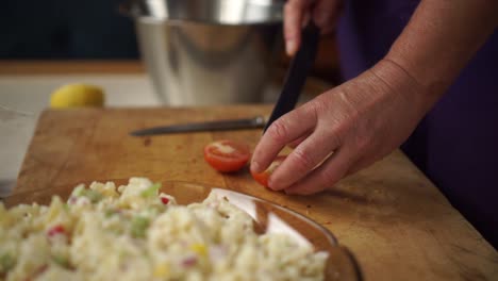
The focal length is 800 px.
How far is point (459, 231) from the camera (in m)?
0.83
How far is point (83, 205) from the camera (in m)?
0.69
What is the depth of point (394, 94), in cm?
80.2
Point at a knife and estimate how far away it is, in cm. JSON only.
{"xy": [204, 127], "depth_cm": 102.2}
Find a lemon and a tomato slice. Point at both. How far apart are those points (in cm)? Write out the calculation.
Lemon: at (77, 96), depth ~ 113.3 cm
Tomato slice: at (227, 155), depth ~ 90.3 cm
Difference in the image plane ~ 23.2 cm
Depth difference = 113.3 - 90.3 = 23.0 cm
Straight-line distance = sqrt(difference in the image plane**2 + depth difference**2) = sqrt(23.2**2 + 23.0**2) = 32.7 cm
